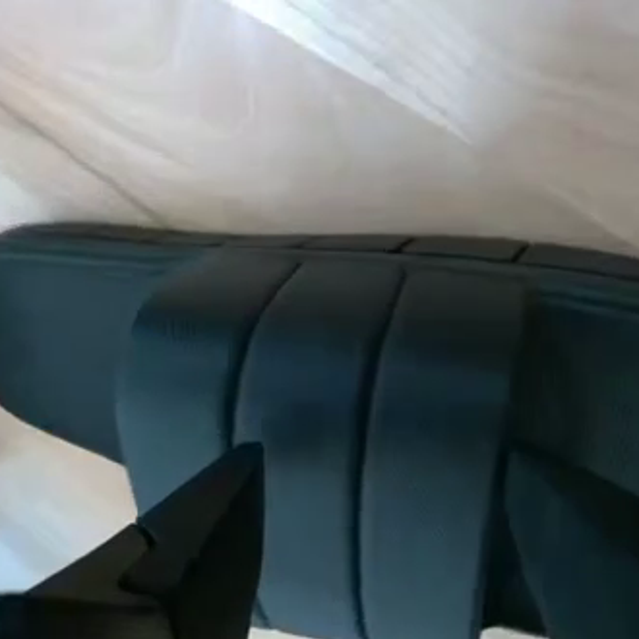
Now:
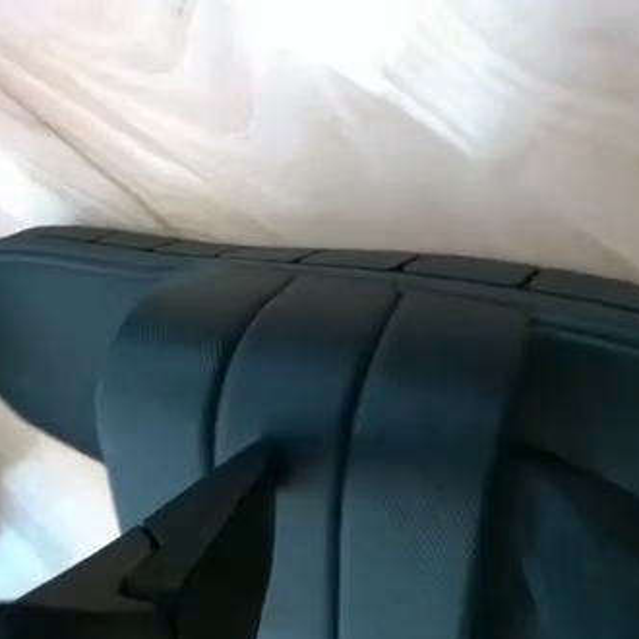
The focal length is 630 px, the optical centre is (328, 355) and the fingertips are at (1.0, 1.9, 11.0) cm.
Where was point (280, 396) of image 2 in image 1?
[296, 382]
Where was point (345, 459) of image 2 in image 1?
[364, 441]
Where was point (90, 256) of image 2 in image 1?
[87, 251]
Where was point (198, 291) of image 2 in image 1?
[208, 280]
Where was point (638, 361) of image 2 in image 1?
[623, 317]
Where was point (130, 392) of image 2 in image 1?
[149, 386]
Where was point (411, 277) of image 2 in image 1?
[411, 257]
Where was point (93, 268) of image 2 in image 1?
[93, 263]
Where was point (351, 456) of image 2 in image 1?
[369, 437]
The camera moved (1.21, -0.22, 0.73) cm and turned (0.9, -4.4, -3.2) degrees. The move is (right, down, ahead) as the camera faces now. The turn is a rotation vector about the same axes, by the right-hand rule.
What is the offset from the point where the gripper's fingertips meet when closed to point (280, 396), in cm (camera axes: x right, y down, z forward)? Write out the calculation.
In image 1: (296, 382)
Lens distortion: small
Corrected for the turn = (296, 382) rotated by (-0.9, 4.4, 3.2) degrees = (343, 391)
Parallax in x = 343 − 280 = 63 px
Pixels from centre = 343 − 328 = 15 px
Depth = (focal length × move right − pixels from centre × move ahead) / parallax = (630 × 1.21 − 15 × 0.73) / 63 = (762.3 − 10.95) / 63 = 751.35 / 63 = 11.9 cm
Right of the camera = (x − centre x) × depth / focal length = (280 − 328) × 11.9 / 630 = -0.9 cm
Down from the camera = (y − centre y) × depth / focal length = (396 − 355) × 11.9 / 630 = 0.8 cm
From the fingertips = (right, down, depth) − fingertips = (-0.9, 0.8, 11.9) − (1.0, 1.9, 11.0) = (-1.9, -1.1, 0.9) cm
Is that point where the fingertips would close? maybe
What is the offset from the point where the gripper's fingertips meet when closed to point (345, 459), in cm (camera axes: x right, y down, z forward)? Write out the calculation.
In image 1: (364, 441)
Lens distortion: small
Corrected for the turn = (364, 441) rotated by (-0.9, 4.4, 3.2) degrees = (408, 455)
Parallax in x = 408 − 345 = 63 px
Pixels from centre = 408 − 328 = 80 px
Depth = (focal length × move right − pixels from centre × move ahead) / parallax = (630 × 1.21 − 80 × 0.73) / 63 = (762.3 − 58.4) / 63 = 703.9 / 63 = 11.2 cm
Right of the camera = (x − centre x) × depth / focal length = (345 − 328) × 11.2 / 630 = 0.3 cm
Down from the camera = (y − centre y) × depth / focal length = (459 − 355) × 11.2 / 630 = 1.8 cm
From the fingertips = (right, down, depth) − fingertips = (0.3, 1.8, 11.2) − (1.0, 1.9, 11.0) = (-0.7, -0.1, 0.2) cm
Is that point where the fingertips would close? yes
